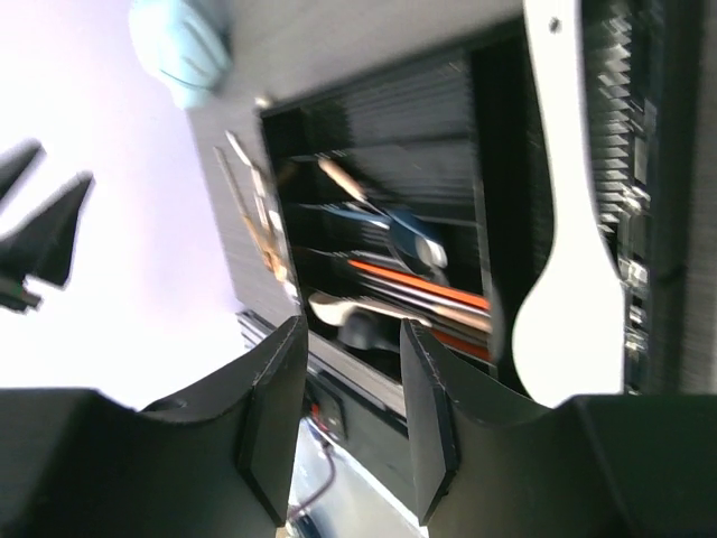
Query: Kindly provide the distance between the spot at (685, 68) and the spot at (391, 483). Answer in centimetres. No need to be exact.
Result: 48 cm.
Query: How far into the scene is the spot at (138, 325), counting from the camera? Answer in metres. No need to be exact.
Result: 0.80 m.
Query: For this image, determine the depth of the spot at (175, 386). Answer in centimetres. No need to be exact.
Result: 85 cm.
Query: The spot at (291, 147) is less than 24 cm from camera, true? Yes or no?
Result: No.
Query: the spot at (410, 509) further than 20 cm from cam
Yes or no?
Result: Yes.
